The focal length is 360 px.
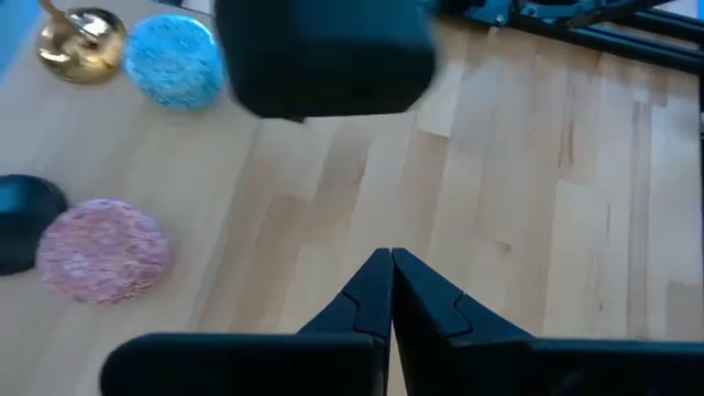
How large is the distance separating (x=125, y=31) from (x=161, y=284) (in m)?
0.202

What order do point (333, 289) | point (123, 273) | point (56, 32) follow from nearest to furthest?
1. point (123, 273)
2. point (56, 32)
3. point (333, 289)

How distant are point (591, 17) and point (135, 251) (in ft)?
1.820

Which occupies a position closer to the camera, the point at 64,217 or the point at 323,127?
the point at 64,217

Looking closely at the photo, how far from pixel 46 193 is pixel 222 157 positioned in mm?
116

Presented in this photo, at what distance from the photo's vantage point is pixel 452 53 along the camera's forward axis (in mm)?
473

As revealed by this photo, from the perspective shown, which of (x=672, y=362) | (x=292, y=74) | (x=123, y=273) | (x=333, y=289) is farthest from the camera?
(x=333, y=289)

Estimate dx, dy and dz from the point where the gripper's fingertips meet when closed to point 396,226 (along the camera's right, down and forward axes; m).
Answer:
(0.037, 0.009, 0.296)

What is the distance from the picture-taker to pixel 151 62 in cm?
23.8

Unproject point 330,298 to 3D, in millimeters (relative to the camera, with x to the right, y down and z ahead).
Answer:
(-26, 103, 380)

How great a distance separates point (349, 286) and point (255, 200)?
13.55 inches

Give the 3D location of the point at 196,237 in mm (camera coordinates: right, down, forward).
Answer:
(-109, 24, 244)

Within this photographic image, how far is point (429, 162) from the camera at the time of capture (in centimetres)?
42.9

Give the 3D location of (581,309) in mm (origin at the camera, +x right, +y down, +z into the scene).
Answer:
(253, 121, 396)

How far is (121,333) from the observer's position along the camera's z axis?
225 mm

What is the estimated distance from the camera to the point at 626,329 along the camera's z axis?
1.291ft

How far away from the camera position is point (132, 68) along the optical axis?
23.9cm

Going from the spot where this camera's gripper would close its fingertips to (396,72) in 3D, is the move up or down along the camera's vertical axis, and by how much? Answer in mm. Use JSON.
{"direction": "up", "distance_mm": 52}

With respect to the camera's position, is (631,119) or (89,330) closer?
(89,330)

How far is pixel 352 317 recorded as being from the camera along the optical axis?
64 millimetres

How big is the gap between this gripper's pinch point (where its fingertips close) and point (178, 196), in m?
0.197

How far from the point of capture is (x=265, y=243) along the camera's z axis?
390 millimetres

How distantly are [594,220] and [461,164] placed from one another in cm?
17.4

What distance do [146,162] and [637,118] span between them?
1.879 ft

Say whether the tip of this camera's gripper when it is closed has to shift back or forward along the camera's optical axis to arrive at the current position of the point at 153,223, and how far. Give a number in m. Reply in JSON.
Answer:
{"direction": "forward", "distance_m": 0.111}

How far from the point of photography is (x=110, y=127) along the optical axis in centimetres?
26.1

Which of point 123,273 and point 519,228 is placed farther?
point 519,228
